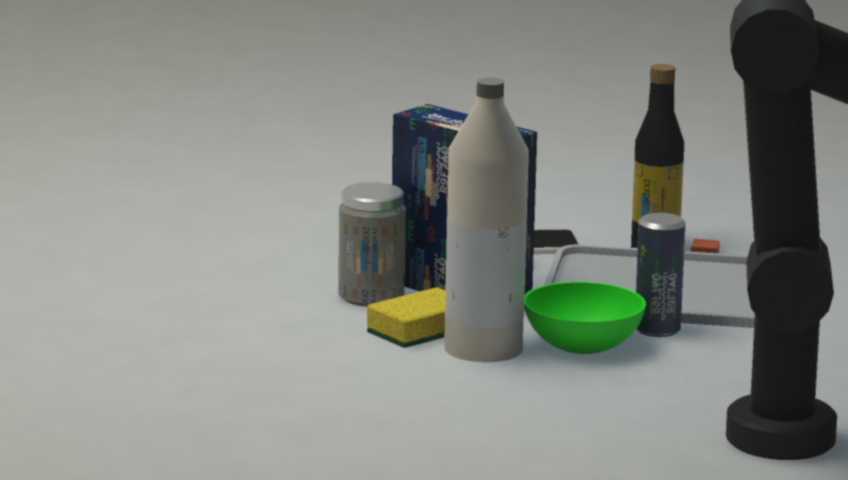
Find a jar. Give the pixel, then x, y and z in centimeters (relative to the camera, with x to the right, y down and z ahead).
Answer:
[371, 243], at (-6.0, 0.4, 397.9)

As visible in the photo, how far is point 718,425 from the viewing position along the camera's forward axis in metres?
3.670

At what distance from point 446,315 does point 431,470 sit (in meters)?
0.358

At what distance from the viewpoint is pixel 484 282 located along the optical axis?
381.1 cm

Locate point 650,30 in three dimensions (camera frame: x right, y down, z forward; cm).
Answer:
(34.2, -31.7, 523.5)

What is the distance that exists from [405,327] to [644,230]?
0.954 feet

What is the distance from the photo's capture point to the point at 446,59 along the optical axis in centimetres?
505.3

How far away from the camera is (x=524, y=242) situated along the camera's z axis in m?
3.828

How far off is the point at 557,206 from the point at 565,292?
1.494ft

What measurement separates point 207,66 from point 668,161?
3.402 feet

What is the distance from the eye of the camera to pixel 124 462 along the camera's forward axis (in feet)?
11.608

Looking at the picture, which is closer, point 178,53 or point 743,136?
point 743,136

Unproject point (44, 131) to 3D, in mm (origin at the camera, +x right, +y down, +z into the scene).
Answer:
(-511, -146, 4663)

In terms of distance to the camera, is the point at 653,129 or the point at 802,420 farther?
the point at 653,129

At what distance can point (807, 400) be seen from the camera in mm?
3590

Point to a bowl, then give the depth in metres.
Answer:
(583,315), 3.943 metres

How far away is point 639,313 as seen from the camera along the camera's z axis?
3.854 meters

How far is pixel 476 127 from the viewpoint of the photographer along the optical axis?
12.394 ft

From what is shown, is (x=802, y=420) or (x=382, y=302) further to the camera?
(x=382, y=302)
